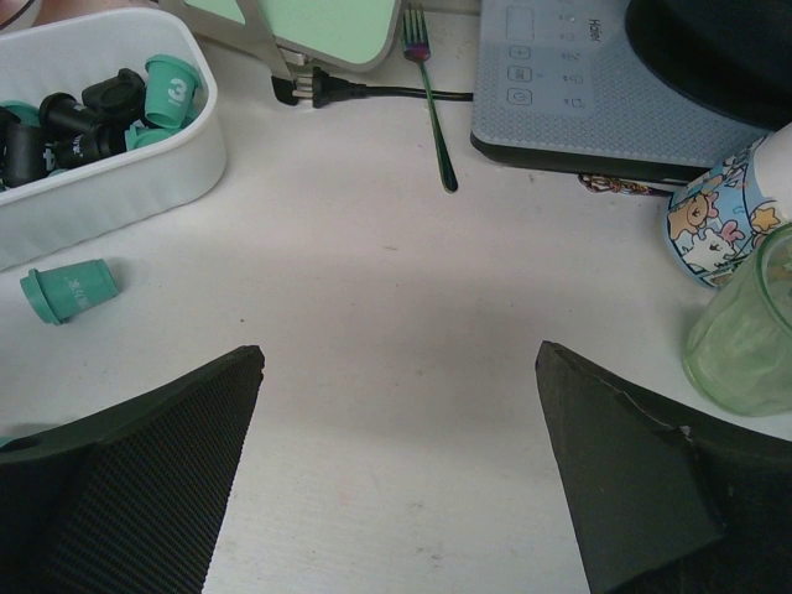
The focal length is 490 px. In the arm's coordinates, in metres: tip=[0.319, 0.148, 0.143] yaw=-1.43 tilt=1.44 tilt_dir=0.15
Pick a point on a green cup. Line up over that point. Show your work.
Green cup: at (64, 291)
Where the gripper would land: (394, 466)
Error right in the picture ≈ -0.193 m
Error up in the picture ≈ 0.091 m
Picture right, in the arm's axes = (cos(yaw), sin(yaw)) = (cos(-1.43), sin(-1.43)) = (0.140, -0.990)
Picture up, in the arm's axes = (-sin(yaw), cos(yaw)) = (0.990, 0.140)
Move = error right × picture right + error up × picture up = -0.193 × (0.140, -0.990) + 0.091 × (0.990, 0.140) = (0.063, 0.204) m
Goal = tip + move = (0.319, 0.148) + (0.063, 0.204) = (0.382, 0.352) m
Distance to move = √(0.063² + 0.204²) = 0.214 m
Already lined up (within 0.02 m)? 0.214 ≥ 0.02, so no
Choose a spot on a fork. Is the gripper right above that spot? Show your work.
Fork: at (416, 36)
Where the gripper would land: (394, 466)
Error right in the picture ≈ 0.017 m
Error up in the picture ≈ 0.371 m
Picture right, in the arm's axes = (cos(yaw), sin(yaw)) = (cos(-1.43), sin(-1.43)) = (0.140, -0.990)
Picture up, in the arm's axes = (-sin(yaw), cos(yaw)) = (0.990, 0.140)
Move = error right × picture right + error up × picture up = 0.017 × (0.140, -0.990) + 0.371 × (0.990, 0.140) = (0.370, 0.035) m
Goal = tip + move = (0.319, 0.148) + (0.370, 0.035) = (0.689, 0.183) m
Distance to move = √(0.370² + 0.035²) = 0.372 m
Lined up (within 0.02 m)? 0.372 ≥ 0.02, so no
